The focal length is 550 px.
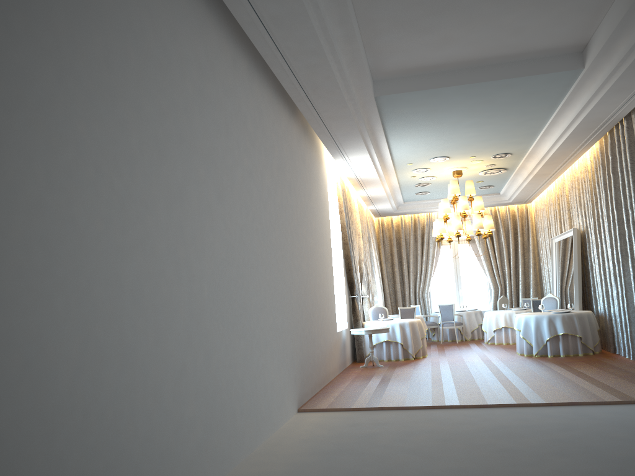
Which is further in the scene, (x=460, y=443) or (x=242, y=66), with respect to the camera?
(x=242, y=66)

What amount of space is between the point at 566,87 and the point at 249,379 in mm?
6387

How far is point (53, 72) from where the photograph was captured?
111 inches

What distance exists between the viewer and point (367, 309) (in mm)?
14606

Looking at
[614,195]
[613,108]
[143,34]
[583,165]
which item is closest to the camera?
[143,34]

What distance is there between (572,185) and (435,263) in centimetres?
603

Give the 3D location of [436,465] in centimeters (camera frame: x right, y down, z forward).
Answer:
(98, 186, 451)

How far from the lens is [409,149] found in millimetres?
11172

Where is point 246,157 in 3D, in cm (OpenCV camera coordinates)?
(-76, -86, 588)

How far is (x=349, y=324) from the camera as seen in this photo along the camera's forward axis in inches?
478

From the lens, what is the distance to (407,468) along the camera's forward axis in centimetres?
448

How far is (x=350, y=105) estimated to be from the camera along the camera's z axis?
7823 mm

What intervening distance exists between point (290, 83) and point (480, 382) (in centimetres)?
519

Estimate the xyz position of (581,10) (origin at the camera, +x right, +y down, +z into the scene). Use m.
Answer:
(3.10, -2.68, 6.46)

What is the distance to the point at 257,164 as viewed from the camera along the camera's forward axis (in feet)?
20.5

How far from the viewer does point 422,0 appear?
237 inches

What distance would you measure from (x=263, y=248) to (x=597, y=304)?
8.79 m

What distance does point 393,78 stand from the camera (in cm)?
811

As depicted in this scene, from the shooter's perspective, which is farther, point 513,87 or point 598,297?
point 598,297

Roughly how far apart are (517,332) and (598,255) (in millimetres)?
2301

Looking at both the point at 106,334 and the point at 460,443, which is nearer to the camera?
the point at 106,334

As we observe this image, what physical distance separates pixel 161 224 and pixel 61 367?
4.51 feet

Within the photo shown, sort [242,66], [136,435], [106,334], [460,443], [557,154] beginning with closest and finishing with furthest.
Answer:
1. [106,334]
2. [136,435]
3. [460,443]
4. [242,66]
5. [557,154]
